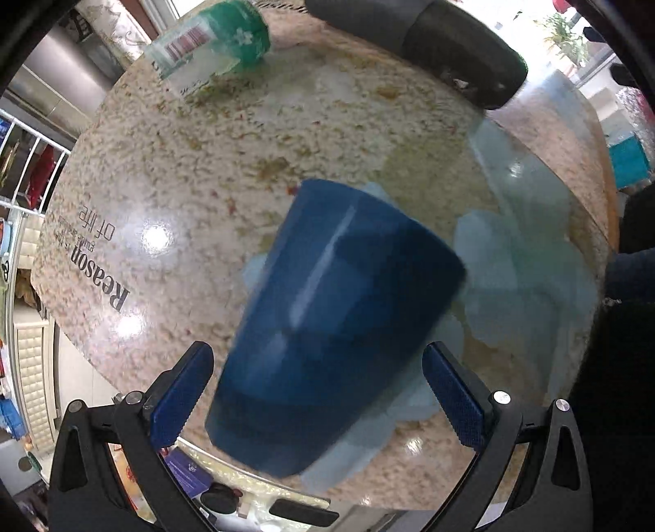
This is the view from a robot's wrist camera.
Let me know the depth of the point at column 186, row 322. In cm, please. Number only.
13.5
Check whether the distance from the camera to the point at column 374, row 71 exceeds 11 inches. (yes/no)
no
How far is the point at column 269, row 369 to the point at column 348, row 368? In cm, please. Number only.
2.5
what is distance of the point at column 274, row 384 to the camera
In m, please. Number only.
0.074
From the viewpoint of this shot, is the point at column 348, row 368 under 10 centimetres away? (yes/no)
yes
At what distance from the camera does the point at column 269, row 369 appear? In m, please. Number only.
0.073
